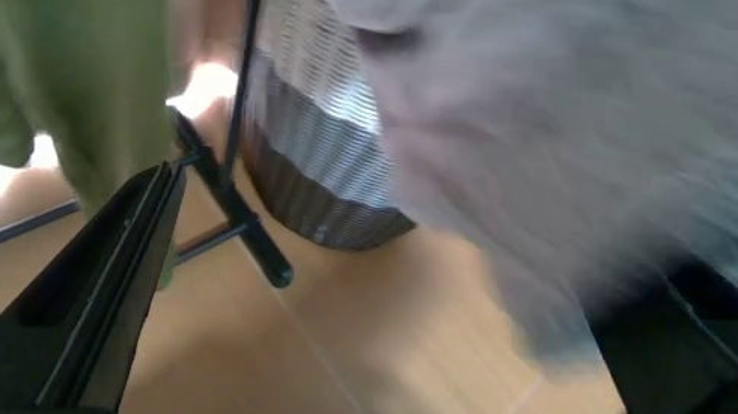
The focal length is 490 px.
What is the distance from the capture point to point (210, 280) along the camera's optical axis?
31.04 inches

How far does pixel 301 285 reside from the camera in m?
0.848

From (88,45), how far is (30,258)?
60.7 cm

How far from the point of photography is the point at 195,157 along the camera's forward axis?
2.808 ft

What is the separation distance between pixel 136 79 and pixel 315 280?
0.642 metres

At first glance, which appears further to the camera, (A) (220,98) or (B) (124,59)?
(A) (220,98)

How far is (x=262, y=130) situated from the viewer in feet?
2.393

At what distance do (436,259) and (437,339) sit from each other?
0.517ft

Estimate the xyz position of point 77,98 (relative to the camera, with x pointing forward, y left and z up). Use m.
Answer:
(0.267, 0.167, 0.062)

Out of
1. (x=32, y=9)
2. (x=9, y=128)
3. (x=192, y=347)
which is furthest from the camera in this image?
(x=192, y=347)

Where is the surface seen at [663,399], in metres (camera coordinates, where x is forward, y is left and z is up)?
(0.108, -0.060, -0.040)

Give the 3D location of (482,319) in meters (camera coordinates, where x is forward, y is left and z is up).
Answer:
(0.958, -0.211, -0.212)

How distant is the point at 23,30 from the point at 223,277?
619 millimetres

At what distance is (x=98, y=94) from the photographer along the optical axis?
0.262 meters

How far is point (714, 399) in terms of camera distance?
0.315 ft

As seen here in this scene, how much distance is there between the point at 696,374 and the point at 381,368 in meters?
0.776

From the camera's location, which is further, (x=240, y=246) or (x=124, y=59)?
(x=240, y=246)

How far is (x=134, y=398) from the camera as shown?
0.661 meters

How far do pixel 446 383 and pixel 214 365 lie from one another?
15.55 inches

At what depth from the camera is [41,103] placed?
0.265 metres

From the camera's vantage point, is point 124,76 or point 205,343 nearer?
point 124,76

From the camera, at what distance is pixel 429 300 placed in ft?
3.074

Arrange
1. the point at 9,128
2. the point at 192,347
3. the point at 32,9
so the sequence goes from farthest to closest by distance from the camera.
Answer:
1. the point at 192,347
2. the point at 9,128
3. the point at 32,9
